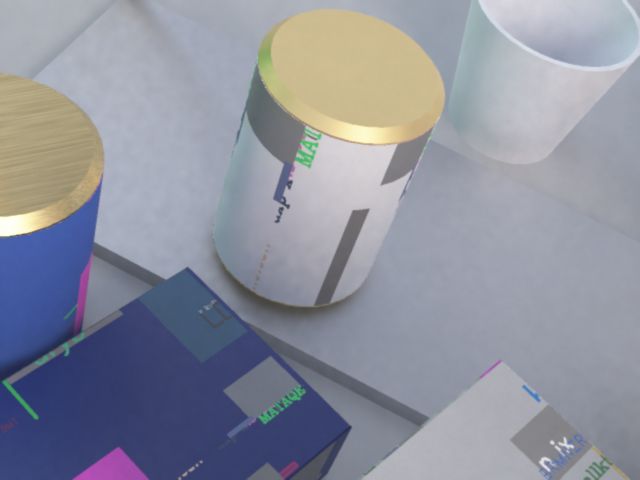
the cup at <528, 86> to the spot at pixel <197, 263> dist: 7.3 inches.
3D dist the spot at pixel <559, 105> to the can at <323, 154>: 7.3 inches.
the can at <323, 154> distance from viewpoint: 15.5 inches.
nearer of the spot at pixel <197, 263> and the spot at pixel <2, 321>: The spot at pixel <2, 321>.
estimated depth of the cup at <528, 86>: 20.6 inches.
